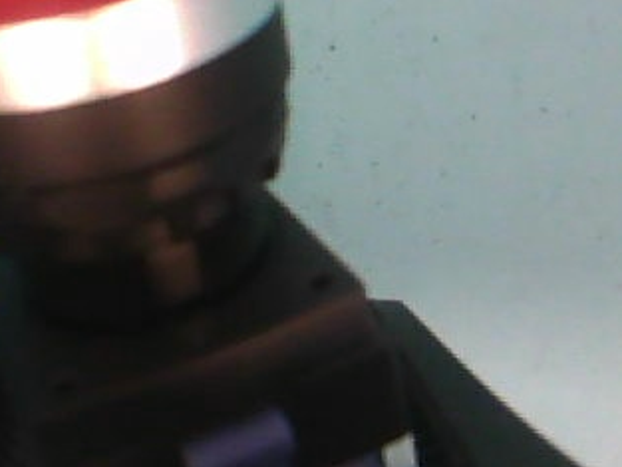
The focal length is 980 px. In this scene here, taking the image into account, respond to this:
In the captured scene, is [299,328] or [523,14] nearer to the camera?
[299,328]

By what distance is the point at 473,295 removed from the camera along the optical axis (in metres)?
0.167

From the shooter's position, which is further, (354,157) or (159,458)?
(354,157)

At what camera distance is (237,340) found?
0.276ft

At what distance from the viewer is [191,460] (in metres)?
0.082

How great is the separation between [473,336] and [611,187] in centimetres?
3.3

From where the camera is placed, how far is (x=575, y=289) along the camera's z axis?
0.553 feet

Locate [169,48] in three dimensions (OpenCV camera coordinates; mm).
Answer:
(-11, -14, 74)

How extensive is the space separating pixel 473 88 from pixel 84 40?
10.1cm

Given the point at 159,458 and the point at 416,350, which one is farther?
the point at 416,350

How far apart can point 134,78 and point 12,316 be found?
27mm

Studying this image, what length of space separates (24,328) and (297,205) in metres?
0.079

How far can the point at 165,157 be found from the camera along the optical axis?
0.257 feet

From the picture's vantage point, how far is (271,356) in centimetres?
8.5

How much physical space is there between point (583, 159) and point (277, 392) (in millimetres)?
96

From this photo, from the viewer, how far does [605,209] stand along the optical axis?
0.167m

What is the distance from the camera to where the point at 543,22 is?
0.530 feet

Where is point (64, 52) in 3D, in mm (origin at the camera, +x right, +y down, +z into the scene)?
(-18, -14, 71)

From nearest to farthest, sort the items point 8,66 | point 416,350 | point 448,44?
point 8,66 → point 416,350 → point 448,44

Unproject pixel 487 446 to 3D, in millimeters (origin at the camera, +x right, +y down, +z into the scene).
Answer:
(15, 18, 87)

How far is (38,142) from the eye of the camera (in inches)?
2.96

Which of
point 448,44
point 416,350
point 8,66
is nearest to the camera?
point 8,66
